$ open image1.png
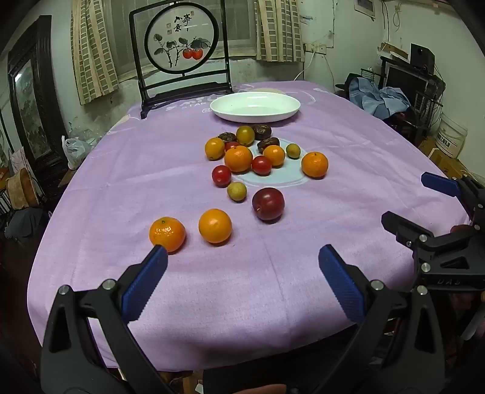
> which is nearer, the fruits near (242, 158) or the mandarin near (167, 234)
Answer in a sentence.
Of the two, the fruits near (242, 158) and the mandarin near (167, 234), the one nearest the camera is the mandarin.
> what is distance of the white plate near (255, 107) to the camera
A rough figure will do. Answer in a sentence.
In camera coordinates, the white plate near (255, 107) has a depth of 52 centimeters.
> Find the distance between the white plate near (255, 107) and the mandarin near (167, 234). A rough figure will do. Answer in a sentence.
From the white plate near (255, 107) to the mandarin near (167, 234) it is 46 centimeters.
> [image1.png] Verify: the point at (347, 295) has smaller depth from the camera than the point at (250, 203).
yes
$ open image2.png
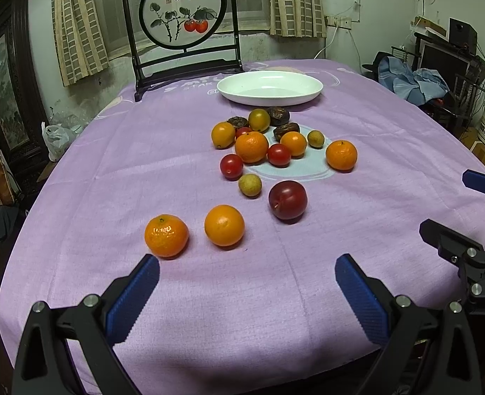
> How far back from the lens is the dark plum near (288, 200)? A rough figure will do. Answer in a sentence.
The camera depth at the dark plum near (288, 200) is 20 centimeters.
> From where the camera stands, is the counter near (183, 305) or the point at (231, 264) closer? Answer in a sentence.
In this photo, of the counter near (183, 305) and the point at (231, 264), the one closer to the camera is the counter near (183, 305).
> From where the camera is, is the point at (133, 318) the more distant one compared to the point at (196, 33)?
no
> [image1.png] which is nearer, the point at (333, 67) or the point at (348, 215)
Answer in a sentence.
Between the point at (348, 215) and the point at (333, 67), the nearer to the camera turns out to be the point at (348, 215).
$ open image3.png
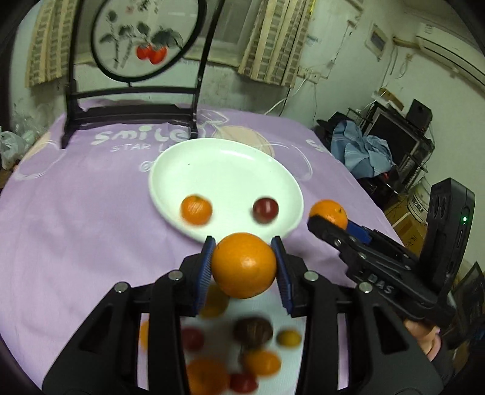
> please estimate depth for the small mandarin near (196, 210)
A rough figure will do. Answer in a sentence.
The small mandarin near (196, 210) lies at roughly 22 centimeters from the camera.
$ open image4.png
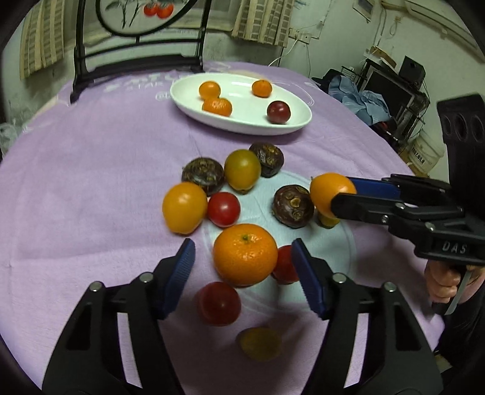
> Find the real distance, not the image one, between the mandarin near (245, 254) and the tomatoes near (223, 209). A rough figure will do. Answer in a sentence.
Between the mandarin near (245, 254) and the tomatoes near (223, 209), the distance is 5 centimeters.
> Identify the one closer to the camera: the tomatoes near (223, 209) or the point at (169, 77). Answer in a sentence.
Of the two, the tomatoes near (223, 209) and the point at (169, 77), the one nearest the camera is the tomatoes near (223, 209).
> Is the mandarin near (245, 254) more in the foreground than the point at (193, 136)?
yes
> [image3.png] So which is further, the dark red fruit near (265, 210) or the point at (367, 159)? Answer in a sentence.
Comparing how far the dark red fruit near (265, 210) and the point at (367, 159) are from the camera, the farther is the point at (367, 159).
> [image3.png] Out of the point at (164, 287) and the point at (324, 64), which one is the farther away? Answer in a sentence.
Of the point at (164, 287) and the point at (324, 64), the one sitting further away is the point at (324, 64).
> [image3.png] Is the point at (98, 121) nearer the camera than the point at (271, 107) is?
yes
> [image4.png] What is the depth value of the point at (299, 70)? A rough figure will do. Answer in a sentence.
The z-distance from the camera to the point at (299, 70) is 108 centimeters.
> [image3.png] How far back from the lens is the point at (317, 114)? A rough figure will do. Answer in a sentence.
Measured from the camera, the point at (317, 114) is 122 centimeters away.
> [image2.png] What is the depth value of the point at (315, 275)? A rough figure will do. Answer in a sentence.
The point at (315, 275) has a depth from the camera of 16 centimeters.
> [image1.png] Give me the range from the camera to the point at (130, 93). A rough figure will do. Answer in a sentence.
Seen from the camera, the point at (130, 93) lies at a depth of 100 centimeters.
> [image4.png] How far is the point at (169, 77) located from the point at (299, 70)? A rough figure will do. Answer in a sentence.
As the crow flies, the point at (169, 77) to the point at (299, 70) is 110 centimeters.
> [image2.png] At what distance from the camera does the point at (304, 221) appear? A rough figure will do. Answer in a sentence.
The point at (304, 221) lies at roughly 21 centimeters from the camera.
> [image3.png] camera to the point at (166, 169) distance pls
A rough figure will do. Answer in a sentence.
The camera depth at the point at (166, 169) is 28 centimeters.
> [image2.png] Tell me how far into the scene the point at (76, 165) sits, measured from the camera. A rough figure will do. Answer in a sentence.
The point at (76, 165) appears at a camera distance of 32 centimeters.
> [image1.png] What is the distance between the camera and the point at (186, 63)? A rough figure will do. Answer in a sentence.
The point at (186, 63) is at a depth of 53 centimeters.
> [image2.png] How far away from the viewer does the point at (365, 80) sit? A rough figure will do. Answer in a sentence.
The camera is separated from the point at (365, 80) by 55 centimeters.
